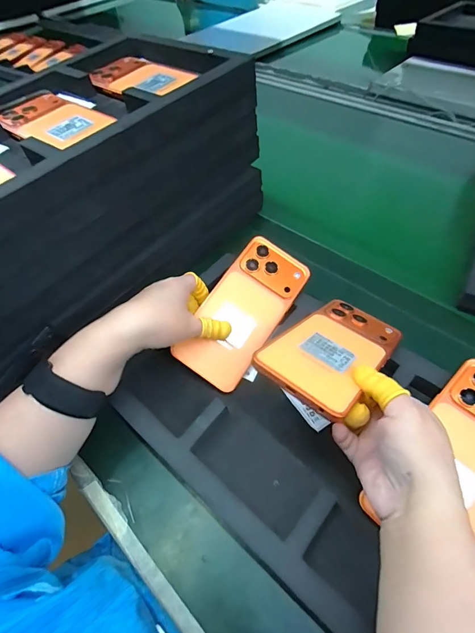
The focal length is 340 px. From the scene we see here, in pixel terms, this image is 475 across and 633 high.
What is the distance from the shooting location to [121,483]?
0.313 m

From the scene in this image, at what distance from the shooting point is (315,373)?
9.99 inches

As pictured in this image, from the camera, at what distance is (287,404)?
0.329 m

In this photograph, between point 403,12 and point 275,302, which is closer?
point 275,302

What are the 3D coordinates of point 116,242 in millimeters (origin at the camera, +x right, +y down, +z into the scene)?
(-126, -77, 355)

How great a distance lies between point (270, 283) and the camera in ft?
1.213

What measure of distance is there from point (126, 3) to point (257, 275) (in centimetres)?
188.3

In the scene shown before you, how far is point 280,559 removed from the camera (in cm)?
24.0

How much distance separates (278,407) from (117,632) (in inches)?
7.72

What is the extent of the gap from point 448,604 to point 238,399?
0.688 ft

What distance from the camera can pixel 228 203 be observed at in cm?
45.1

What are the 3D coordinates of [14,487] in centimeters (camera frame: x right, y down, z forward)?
(-15.4, 11.8, 23.5)

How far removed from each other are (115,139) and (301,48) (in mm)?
1044

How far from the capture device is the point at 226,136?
40.4cm

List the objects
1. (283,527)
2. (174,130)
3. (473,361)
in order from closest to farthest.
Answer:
(283,527)
(473,361)
(174,130)

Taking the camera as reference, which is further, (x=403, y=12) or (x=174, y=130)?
(x=403, y=12)

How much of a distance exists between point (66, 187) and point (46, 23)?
1.648 meters

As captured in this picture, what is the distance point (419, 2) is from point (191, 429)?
132.5cm

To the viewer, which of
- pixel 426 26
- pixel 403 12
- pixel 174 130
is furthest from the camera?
pixel 403 12

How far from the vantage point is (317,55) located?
1073 mm

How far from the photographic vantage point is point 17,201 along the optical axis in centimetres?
26.5

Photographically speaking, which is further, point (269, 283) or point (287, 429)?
point (269, 283)

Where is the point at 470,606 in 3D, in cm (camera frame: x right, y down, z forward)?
(10.8, 13.4, 15.8)
